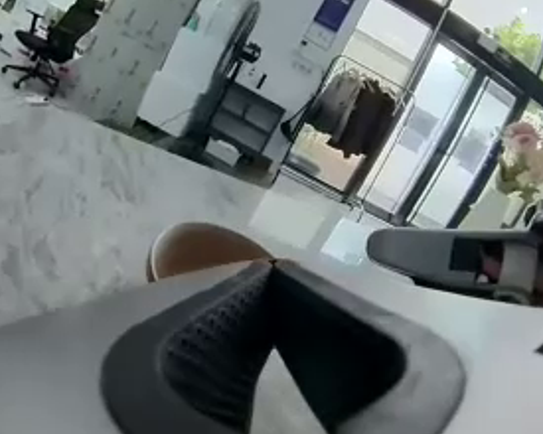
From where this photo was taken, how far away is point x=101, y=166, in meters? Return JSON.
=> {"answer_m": 0.349}
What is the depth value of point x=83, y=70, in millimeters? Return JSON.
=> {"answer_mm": 2592}
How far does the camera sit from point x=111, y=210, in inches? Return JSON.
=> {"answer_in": 11.8}
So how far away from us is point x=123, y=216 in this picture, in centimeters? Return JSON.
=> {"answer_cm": 30.4}
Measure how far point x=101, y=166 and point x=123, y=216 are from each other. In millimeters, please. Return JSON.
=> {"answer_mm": 95}
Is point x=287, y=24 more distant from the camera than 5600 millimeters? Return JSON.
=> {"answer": false}
